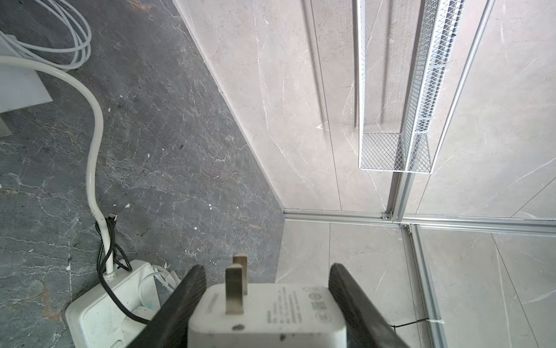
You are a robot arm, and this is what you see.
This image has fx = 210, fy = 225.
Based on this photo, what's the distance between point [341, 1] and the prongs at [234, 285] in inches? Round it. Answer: 16
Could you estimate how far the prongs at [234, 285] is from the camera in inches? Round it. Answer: 3
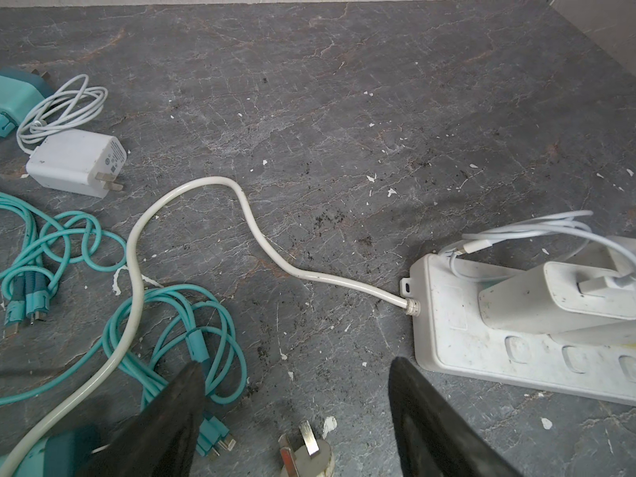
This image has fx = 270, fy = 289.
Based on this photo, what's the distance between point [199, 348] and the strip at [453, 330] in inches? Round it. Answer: 7
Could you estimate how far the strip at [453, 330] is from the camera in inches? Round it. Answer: 8
